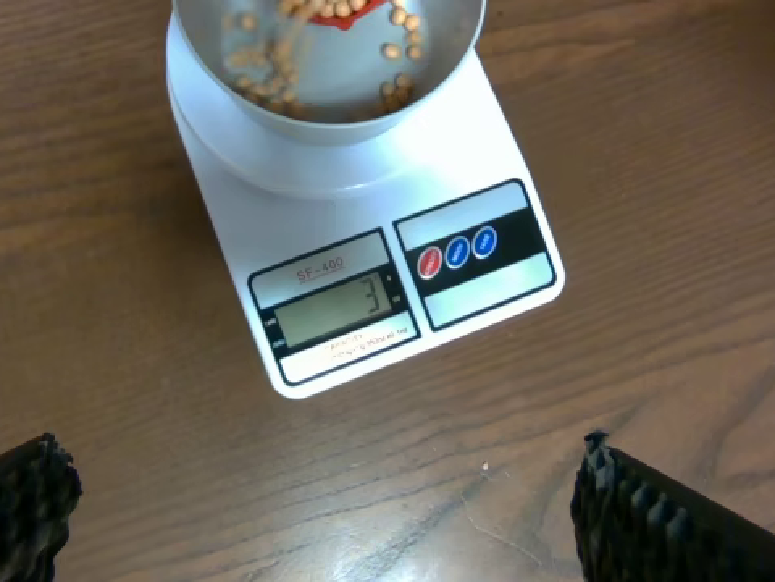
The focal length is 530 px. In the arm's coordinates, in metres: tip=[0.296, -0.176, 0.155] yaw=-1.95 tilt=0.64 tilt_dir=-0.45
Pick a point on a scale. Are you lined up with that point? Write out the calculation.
Scale: pixel (386, 241)
Spot straight below the gripper: (307, 420)
Gap right in the image ~ 0.035 m
Gap up in the image ~ 0.084 m
Image right, in the arm's axes = (cos(yaw), sin(yaw)) = (cos(-1.95), sin(-1.95)) = (-0.370, -0.929)
Image up, in the arm's axes = (-sin(yaw), cos(yaw)) = (0.929, -0.370)
Move = gap right * image right + gap up * image up = 0.035 * (-0.370, -0.929) + 0.084 * (0.929, -0.370) = (0.065, -0.064) m
New position = tip + move = (0.296, -0.176) + (0.065, -0.064) = (0.361, -0.240) m
Distance to move = sqrt(0.065**2 + (-0.064)**2) = 0.091 m
Lined up (within 0.02 m)? 0.091 >= 0.02, so no
